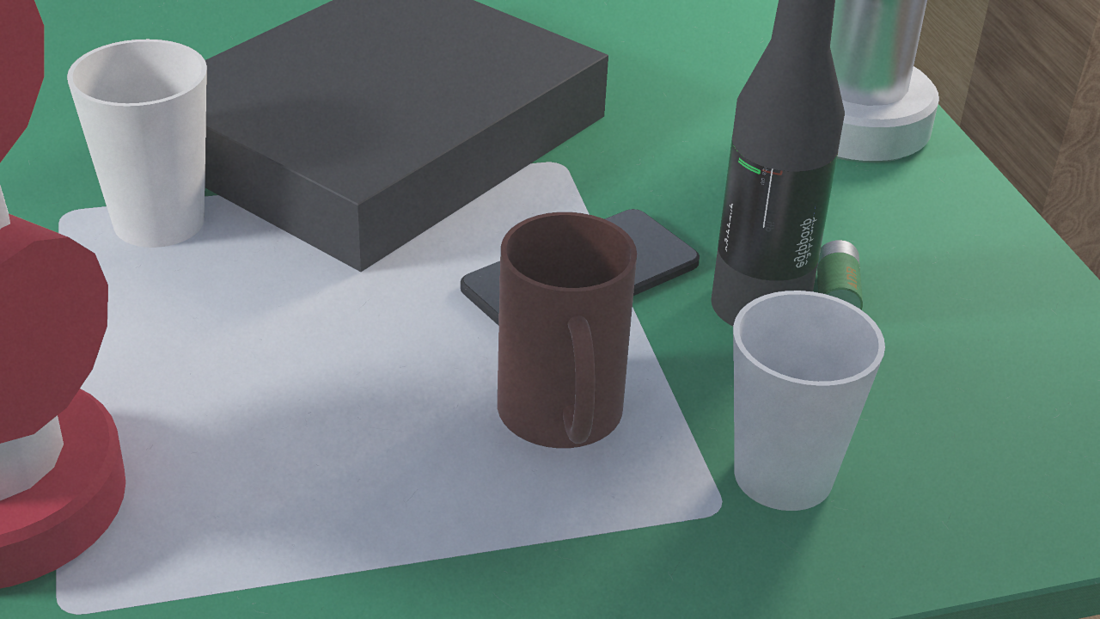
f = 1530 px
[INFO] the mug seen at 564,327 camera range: 77.4 centimetres.
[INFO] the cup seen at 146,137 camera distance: 89.7 centimetres.
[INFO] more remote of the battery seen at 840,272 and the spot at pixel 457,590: The battery seen at 840,272.
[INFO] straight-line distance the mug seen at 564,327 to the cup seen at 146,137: 29.5 centimetres.
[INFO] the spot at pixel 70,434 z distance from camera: 76.8 centimetres.
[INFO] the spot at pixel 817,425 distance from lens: 74.8 centimetres.
